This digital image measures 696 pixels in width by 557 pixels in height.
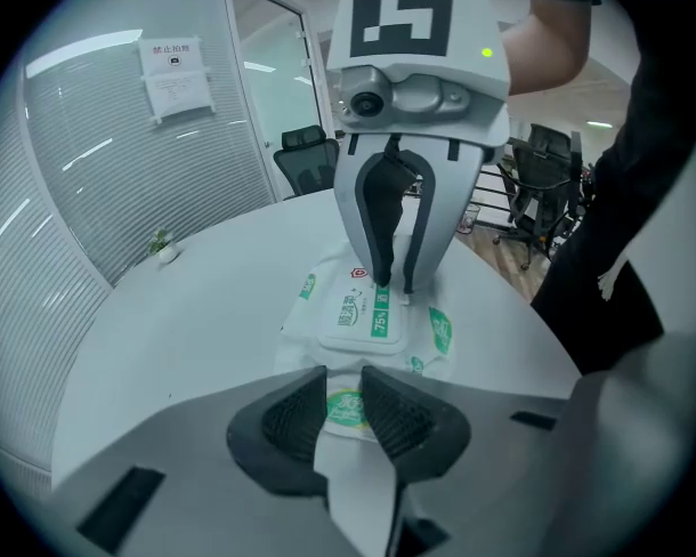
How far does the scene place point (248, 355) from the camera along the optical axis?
0.471 ft

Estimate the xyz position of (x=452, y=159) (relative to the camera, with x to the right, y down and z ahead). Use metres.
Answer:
(0.058, -0.066, 0.075)

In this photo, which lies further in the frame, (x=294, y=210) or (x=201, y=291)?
(x=294, y=210)

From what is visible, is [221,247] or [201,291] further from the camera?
[221,247]

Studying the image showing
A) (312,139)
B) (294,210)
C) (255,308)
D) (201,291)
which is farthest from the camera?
(312,139)

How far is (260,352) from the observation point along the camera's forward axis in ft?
0.476

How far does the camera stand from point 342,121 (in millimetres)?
99

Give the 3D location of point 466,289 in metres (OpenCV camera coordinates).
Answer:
(0.135, 0.012, 0.174)

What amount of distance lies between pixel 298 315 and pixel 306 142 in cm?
158.1

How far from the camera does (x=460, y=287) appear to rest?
178mm

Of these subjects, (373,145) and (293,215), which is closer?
(373,145)

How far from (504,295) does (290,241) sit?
12.74 inches

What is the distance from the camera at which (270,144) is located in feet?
3.639

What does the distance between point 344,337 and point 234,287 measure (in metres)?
0.195

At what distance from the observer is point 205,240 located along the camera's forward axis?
0.379 meters

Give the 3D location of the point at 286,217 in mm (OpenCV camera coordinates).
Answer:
(-143, -144, 377)

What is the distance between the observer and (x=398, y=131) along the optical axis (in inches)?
3.31

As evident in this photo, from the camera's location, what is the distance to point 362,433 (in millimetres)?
93

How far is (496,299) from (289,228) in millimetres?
355

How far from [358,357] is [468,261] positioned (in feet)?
0.646

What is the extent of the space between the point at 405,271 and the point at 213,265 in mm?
335

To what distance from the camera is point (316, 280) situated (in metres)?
0.169

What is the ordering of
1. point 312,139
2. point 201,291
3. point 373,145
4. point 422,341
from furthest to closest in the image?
point 312,139
point 201,291
point 422,341
point 373,145
